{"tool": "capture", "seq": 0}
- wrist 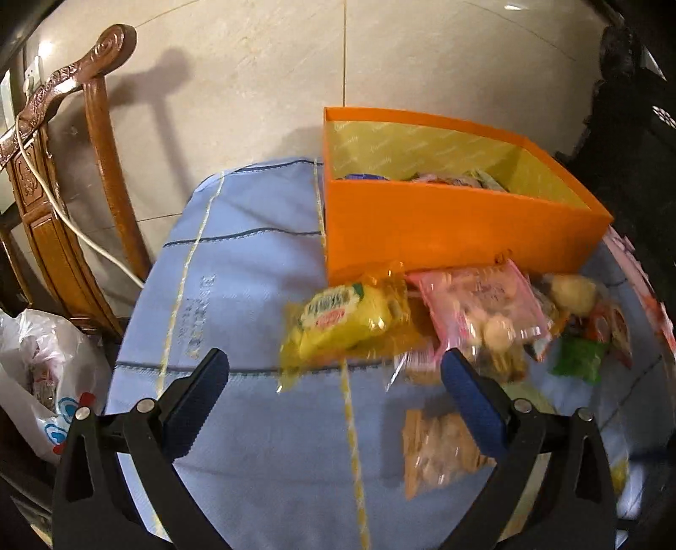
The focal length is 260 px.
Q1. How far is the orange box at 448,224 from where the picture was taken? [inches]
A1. Looking through the camera, the orange box at 448,224 is about 6.7 in away.

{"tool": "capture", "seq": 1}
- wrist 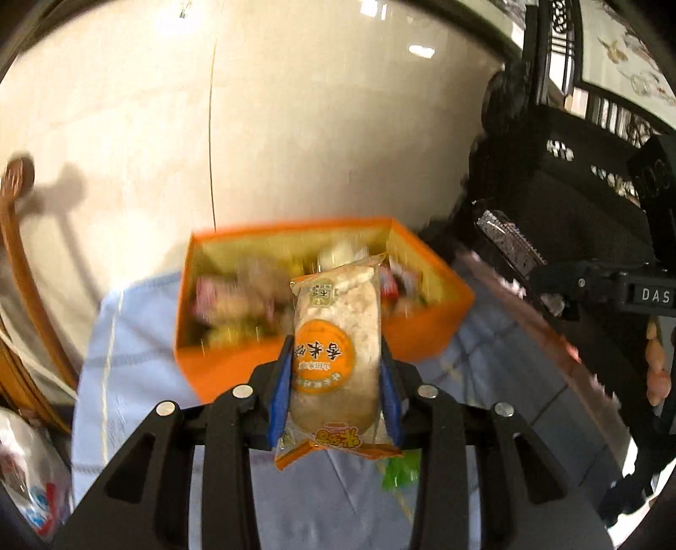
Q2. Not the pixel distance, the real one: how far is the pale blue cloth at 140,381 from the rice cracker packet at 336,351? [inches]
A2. The direct distance between the pale blue cloth at 140,381 and the rice cracker packet at 336,351 works out to 12.2 in.

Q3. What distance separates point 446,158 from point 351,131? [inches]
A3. The distance from point 446,158 to point 351,131 is 8.9 in.

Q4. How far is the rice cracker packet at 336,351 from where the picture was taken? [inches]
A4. The z-distance from the camera to the rice cracker packet at 336,351 is 4.1 in.

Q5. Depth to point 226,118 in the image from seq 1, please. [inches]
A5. The scene depth at point 226,118 in the image from seq 1 is 11.7 in.

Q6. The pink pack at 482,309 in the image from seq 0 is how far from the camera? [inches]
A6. Along the camera's viewing axis, the pink pack at 482,309 in the image from seq 0 is 6.2 in out.

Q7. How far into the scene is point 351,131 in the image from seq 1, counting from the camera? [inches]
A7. Point 351,131 in the image from seq 1 lies at roughly 14.9 in from the camera.

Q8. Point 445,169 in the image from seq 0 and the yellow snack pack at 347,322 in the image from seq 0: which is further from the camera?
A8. Between point 445,169 in the image from seq 0 and the yellow snack pack at 347,322 in the image from seq 0, the more distant from the lens is point 445,169 in the image from seq 0.

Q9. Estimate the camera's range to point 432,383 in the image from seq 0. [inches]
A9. The scene depth at point 432,383 in the image from seq 0 is 7.0 in.

